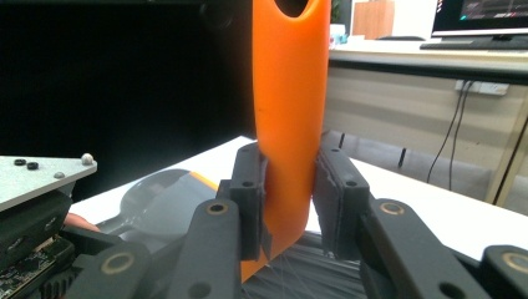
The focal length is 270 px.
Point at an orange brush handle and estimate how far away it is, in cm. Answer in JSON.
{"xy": [290, 39], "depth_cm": 7.7}
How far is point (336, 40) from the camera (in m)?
1.64
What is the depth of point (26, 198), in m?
0.13
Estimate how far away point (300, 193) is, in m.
0.10
